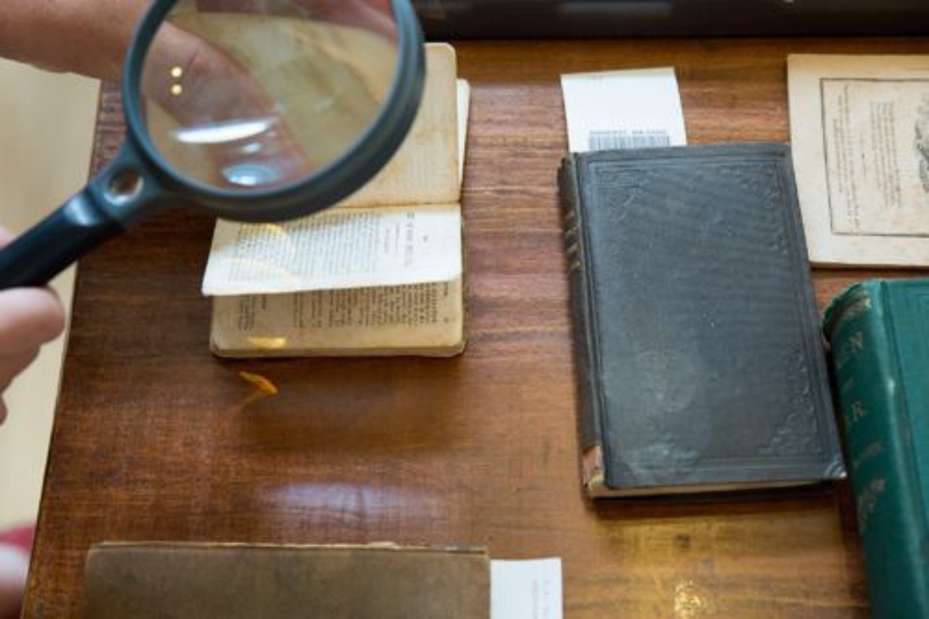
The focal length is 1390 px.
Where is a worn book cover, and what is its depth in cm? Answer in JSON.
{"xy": [283, 580], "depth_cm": 71.4}
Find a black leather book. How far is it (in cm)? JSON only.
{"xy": [693, 324], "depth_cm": 75.7}
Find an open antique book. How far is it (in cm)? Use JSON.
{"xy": [359, 253], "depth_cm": 77.3}
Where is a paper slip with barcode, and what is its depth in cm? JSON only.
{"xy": [623, 110], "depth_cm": 83.7}
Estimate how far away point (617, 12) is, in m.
0.841
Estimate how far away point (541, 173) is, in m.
0.823
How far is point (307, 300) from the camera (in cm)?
78.1
